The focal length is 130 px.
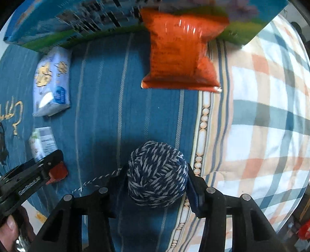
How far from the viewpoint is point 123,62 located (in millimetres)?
148

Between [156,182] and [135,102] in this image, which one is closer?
[156,182]

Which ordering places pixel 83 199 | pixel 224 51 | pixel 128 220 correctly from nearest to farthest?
pixel 83 199 < pixel 224 51 < pixel 128 220

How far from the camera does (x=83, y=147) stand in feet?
0.520

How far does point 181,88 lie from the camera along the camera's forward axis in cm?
13.7

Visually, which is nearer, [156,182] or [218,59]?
[156,182]

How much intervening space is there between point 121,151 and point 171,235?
17.3 cm

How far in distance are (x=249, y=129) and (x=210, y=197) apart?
0.410 ft

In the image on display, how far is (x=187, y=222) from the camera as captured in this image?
148mm

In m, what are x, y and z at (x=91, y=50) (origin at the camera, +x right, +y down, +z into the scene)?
(-0.098, -0.120, 0.151)

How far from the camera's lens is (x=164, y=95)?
0.145 meters

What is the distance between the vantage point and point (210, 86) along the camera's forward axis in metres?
0.133

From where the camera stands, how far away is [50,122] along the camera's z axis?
0.163 m

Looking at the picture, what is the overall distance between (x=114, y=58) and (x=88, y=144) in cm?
12.5

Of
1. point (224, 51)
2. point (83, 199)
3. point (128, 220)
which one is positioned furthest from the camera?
point (128, 220)

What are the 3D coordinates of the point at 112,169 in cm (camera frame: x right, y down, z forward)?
(-5.7, 5.8, 15.5)

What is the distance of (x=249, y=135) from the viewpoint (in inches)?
5.43

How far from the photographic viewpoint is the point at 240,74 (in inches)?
5.21

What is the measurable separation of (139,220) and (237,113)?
0.215m

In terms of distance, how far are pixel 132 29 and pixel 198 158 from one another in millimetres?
197

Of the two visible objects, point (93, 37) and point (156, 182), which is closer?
point (156, 182)

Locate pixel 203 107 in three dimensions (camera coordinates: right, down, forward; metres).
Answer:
(0.057, -0.023, 0.140)

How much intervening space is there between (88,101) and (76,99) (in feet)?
0.078
